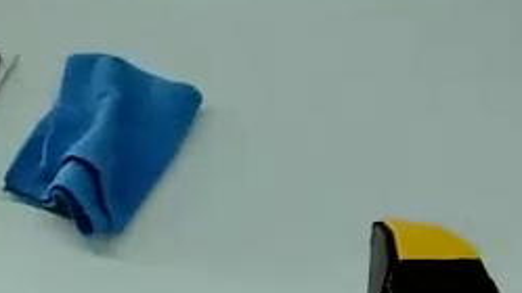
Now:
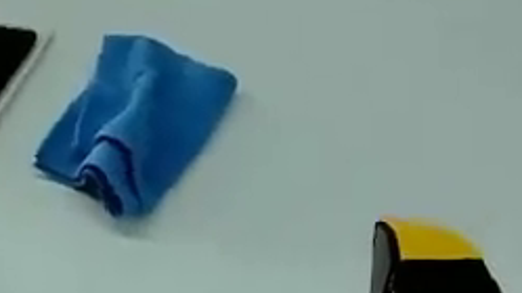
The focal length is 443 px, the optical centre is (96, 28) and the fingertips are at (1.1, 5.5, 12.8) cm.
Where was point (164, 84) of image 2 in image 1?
[129, 104]
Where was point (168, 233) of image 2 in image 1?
[141, 251]
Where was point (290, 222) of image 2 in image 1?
[263, 233]
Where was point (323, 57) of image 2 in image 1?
[288, 66]
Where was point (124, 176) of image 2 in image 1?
[94, 196]
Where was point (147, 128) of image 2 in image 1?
[114, 147]
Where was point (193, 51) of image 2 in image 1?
[157, 67]
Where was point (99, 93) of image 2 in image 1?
[64, 114]
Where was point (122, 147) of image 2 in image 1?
[90, 167]
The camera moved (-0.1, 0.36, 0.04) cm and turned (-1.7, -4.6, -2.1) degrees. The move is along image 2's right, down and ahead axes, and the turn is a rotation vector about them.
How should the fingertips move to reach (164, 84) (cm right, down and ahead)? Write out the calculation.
In image 1: (129, 104)
Lens distortion: small
Without the rotation = (129, 104) rotated by (1.7, 4.6, 2.1) degrees = (162, 93)
Parallax in y = 93 − 84 = 9 px, too small to triangulate
Estimated depth ≈ 23.1 cm
Right of the camera = (x − centre x) × depth ÷ focal length = (164 − 96) × 23.1 ÷ 443 = 3.5 cm
Down from the camera = (y − centre y) × depth ÷ focal length = (84 − 28) × 23.1 ÷ 443 = 2.9 cm
From the fingertips = (right, down, depth) − fingertips = (3.5, 2.9, 23.1) − (1.1, 5.5, 12.8) = (2.4, -2.6, 10.3) cm
Between the fingers? no
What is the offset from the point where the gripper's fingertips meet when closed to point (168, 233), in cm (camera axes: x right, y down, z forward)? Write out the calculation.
In image 1: (141, 251)
Lens distortion: too large to triangulate
Estimated depth ≈ 18.4 cm
Right of the camera ≈ 3.3 cm
Down from the camera ≈ 9.4 cm
From the fingertips = (right, down, depth) − fingertips = (3.3, 9.4, 18.4) − (1.1, 5.5, 12.8) = (2.2, 3.9, 5.6) cm
Between the fingers? no
